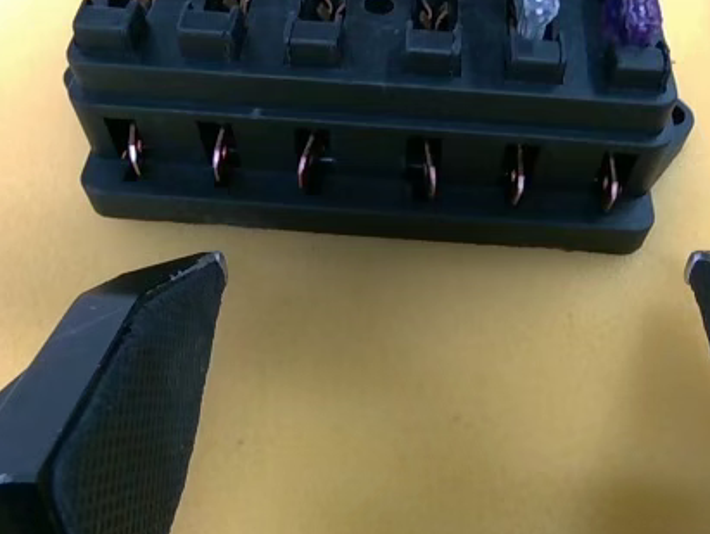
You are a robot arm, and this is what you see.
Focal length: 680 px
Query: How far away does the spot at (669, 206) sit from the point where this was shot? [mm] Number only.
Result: 119
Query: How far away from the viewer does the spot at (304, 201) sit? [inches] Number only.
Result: 4.4
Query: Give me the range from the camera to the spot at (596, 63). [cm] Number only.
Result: 9.8
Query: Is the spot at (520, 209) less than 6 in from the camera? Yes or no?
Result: yes
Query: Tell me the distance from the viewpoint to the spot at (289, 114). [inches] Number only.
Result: 4.0
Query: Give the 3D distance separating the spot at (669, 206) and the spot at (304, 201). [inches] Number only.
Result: 2.6
